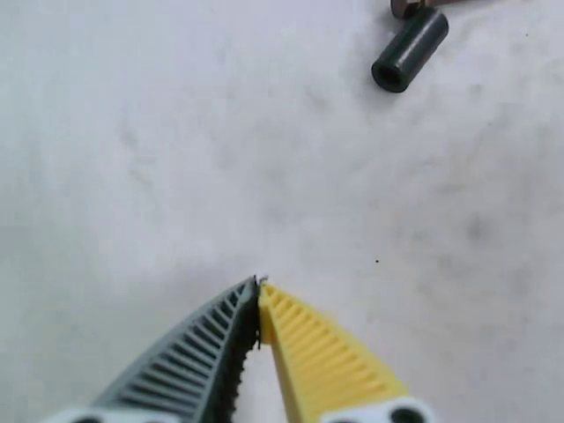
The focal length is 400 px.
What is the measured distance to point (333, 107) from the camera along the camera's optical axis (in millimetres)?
175

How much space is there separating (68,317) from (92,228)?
36 millimetres

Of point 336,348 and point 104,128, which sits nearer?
point 336,348

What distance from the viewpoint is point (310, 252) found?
156mm

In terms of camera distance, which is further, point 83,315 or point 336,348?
point 83,315

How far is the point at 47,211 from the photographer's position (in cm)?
16.8

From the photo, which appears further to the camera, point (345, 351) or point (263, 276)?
point (263, 276)

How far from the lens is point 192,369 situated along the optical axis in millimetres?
87

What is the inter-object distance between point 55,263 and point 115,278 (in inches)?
1.06

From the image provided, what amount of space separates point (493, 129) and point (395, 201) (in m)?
0.053

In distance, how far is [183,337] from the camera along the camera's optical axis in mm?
98

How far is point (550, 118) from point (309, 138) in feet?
0.334

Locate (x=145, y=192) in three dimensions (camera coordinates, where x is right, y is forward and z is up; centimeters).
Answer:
(-5.8, 16.8, 0.8)

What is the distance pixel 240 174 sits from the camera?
168 millimetres

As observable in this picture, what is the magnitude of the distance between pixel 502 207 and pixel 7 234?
0.202 metres

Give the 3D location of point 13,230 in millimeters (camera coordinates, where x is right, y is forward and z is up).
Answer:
(-113, 167, -8)

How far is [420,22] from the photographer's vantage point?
0.168 m

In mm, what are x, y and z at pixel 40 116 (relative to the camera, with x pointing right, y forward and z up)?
(-111, 182, 44)

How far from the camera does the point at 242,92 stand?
0.589 ft

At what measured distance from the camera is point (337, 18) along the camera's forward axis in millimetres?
189

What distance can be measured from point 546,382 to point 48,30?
0.262m
